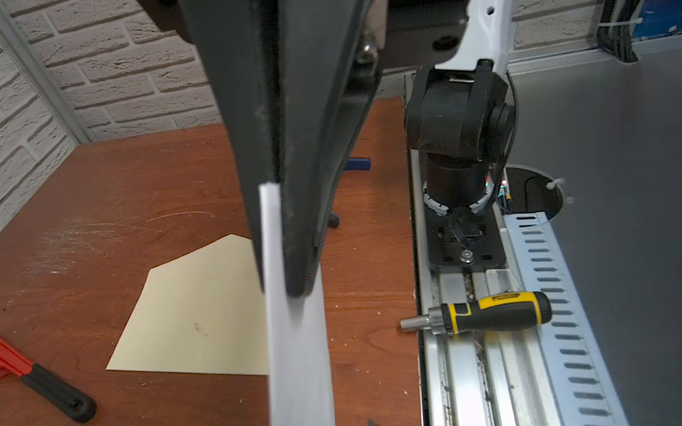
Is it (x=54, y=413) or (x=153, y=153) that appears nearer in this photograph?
(x=54, y=413)

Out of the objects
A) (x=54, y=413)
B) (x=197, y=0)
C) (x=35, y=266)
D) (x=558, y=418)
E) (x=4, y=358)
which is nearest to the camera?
(x=197, y=0)

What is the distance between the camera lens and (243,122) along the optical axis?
0.077 meters

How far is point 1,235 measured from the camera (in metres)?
0.564

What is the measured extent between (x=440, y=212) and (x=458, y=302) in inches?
4.63

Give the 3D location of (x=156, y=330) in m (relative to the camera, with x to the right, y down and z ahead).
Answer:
(-0.212, 0.126, 0.383)

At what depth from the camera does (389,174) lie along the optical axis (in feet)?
1.676

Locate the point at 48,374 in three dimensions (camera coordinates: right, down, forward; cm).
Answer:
(-32.0, 16.4, 34.7)

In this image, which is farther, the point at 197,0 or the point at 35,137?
the point at 35,137

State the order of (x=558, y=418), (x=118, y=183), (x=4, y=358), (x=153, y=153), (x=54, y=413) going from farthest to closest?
(x=153, y=153)
(x=118, y=183)
(x=4, y=358)
(x=54, y=413)
(x=558, y=418)

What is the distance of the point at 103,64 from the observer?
2.268 feet

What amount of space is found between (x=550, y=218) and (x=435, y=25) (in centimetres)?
36.5

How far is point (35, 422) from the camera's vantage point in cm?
32.5

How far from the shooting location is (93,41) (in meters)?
0.662

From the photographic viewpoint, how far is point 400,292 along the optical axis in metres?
0.381

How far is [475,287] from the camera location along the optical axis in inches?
14.69

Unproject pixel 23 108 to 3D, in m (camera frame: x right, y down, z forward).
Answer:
(-0.651, -0.202, 0.675)

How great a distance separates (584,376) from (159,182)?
23.72 inches

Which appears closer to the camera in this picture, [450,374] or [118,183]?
[450,374]

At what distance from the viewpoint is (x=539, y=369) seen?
312 millimetres

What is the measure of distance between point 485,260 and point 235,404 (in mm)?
274

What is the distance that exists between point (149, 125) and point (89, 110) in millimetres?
137

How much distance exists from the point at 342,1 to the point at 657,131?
0.551 meters
